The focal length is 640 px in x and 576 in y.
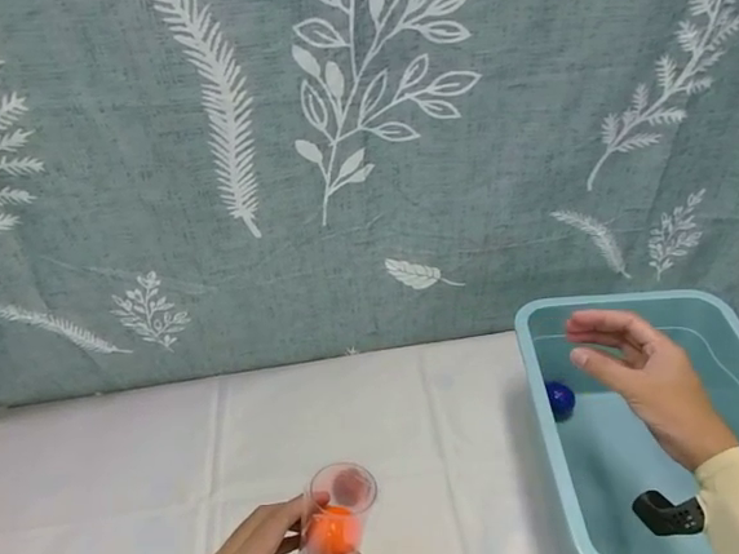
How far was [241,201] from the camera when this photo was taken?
2.028ft

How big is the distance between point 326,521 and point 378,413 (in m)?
0.340

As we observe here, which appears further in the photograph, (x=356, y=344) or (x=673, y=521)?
(x=356, y=344)

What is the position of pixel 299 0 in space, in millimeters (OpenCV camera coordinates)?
(-54, -238, 499)

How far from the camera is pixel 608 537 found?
25.66 inches

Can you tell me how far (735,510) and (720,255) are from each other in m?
0.492

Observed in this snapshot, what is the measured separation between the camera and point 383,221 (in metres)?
0.692

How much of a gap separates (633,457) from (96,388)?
65.1 cm

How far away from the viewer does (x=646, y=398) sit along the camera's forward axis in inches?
19.12

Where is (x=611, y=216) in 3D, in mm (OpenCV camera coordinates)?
(283, -79, 729)

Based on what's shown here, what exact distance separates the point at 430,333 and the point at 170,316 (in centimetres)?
32.8

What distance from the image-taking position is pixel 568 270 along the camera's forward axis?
31.37 inches

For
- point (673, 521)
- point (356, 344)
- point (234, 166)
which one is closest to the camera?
point (673, 521)

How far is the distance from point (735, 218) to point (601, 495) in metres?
0.410

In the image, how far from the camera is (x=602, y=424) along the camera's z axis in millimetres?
739

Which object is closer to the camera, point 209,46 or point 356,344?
point 209,46

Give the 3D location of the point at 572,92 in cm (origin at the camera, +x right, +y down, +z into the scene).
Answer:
(19.4, -19.6, 59.7)

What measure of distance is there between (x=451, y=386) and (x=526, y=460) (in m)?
0.144

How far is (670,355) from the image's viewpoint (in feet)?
1.667

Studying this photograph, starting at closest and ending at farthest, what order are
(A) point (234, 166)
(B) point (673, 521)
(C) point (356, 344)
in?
1. (B) point (673, 521)
2. (A) point (234, 166)
3. (C) point (356, 344)

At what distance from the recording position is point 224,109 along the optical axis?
0.545 m

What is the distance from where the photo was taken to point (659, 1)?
1.793 feet
